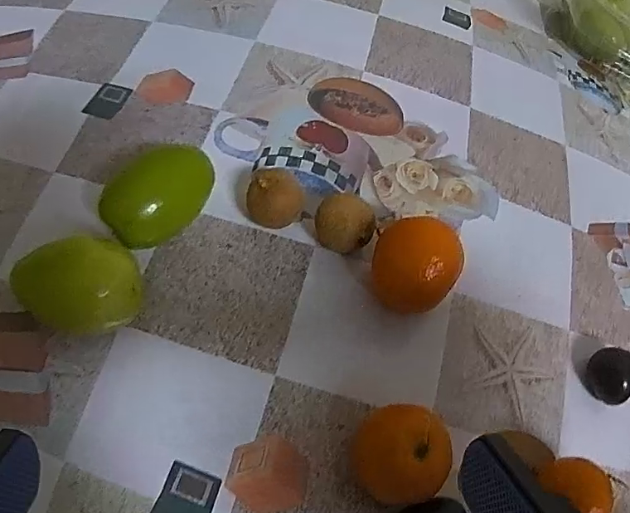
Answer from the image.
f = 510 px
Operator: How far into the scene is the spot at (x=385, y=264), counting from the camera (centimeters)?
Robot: Close to 19.7 cm.
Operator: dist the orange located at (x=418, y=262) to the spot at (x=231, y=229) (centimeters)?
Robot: It's about 8.4 cm.
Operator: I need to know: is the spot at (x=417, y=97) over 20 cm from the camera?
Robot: yes
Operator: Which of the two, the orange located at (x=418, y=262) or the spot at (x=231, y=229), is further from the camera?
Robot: The spot at (x=231, y=229) is the farther one.
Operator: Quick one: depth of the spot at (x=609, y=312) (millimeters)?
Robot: 236 mm from the camera.
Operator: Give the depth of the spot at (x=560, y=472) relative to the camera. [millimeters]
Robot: 169 mm or so.
